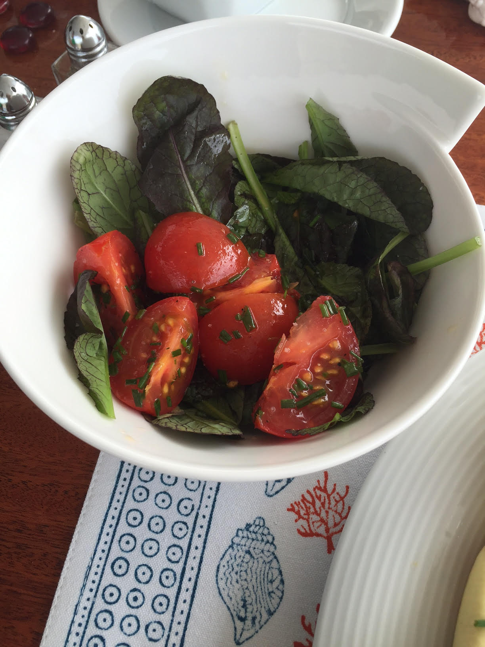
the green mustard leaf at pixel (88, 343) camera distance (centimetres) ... 23.2
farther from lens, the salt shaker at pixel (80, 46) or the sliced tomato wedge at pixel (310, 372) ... salt shaker
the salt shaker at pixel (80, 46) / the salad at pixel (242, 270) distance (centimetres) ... 13.9
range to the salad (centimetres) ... 26.1
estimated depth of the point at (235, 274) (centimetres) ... 25.8
